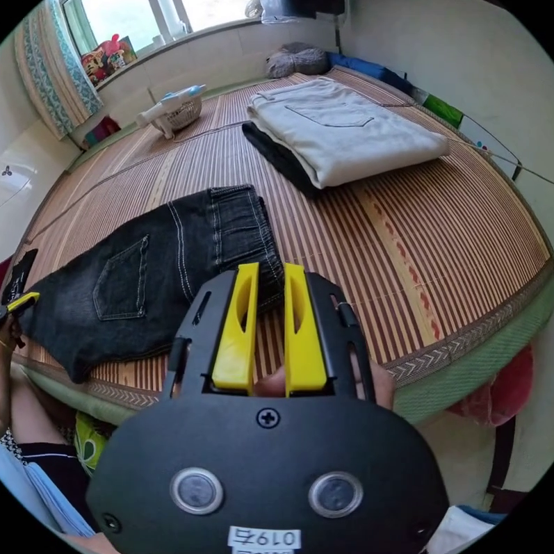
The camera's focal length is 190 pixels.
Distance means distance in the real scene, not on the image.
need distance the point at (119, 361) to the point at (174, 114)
1211 millimetres
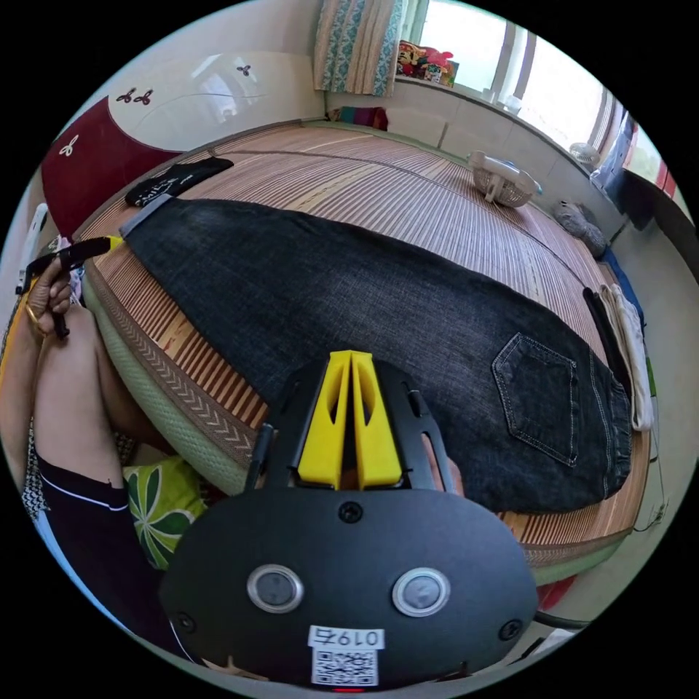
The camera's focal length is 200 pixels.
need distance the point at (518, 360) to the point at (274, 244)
458 millimetres
